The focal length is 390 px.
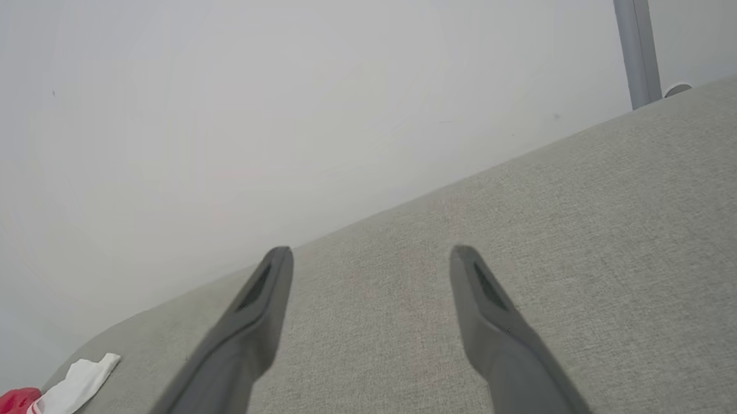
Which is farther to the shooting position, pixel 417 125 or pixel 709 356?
pixel 417 125

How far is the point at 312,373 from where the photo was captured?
0.999ft

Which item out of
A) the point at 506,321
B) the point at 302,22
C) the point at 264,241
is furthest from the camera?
the point at 264,241

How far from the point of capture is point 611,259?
0.855 ft

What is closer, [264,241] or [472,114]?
[472,114]

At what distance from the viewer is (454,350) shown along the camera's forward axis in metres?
0.262

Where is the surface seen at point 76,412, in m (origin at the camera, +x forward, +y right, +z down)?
(0.450, -0.344, 0.243)

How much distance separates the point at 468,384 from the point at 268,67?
1.543 feet

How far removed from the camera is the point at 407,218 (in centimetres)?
42.0

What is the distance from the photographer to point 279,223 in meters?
0.675

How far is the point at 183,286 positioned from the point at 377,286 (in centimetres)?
56.1

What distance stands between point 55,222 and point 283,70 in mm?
525

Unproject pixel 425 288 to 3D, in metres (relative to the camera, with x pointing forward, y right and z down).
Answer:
(0.317, 0.046, 0.066)

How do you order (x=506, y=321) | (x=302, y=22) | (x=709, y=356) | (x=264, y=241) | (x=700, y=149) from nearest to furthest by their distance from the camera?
1. (x=506, y=321)
2. (x=709, y=356)
3. (x=700, y=149)
4. (x=302, y=22)
5. (x=264, y=241)

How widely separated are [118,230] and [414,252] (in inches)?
23.59

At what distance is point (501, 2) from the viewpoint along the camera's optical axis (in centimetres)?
48.6

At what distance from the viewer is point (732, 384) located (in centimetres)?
18.2

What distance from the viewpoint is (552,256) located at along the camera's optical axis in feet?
0.934

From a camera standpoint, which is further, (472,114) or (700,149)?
(472,114)

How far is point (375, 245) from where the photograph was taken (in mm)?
404

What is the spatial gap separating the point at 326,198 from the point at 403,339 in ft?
1.267

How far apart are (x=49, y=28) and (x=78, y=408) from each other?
1.665ft

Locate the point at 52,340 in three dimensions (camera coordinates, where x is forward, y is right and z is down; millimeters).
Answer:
(871, -723, 308)
